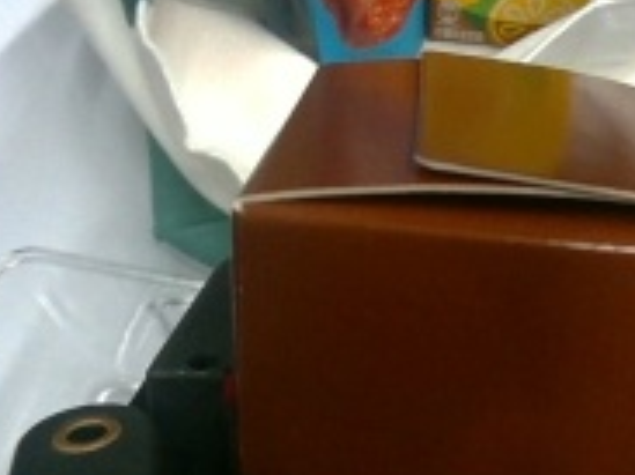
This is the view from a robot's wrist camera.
the brown carton at pixel (539, 435) z distance from camera ... 7 centimeters
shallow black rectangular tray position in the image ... Not in this picture
